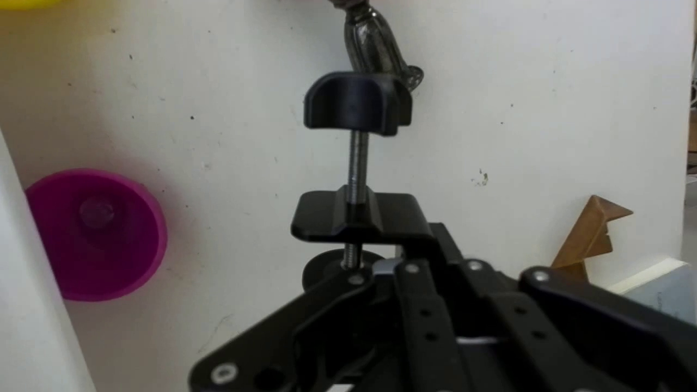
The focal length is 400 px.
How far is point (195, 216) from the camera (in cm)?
22.0
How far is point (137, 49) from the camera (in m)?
0.197
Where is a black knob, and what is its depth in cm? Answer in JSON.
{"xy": [348, 103], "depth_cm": 13.0}
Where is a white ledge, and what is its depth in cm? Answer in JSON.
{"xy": [27, 272], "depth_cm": 13.9}
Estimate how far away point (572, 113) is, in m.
0.273
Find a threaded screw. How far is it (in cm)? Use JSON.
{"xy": [357, 169], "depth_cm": 14.8}
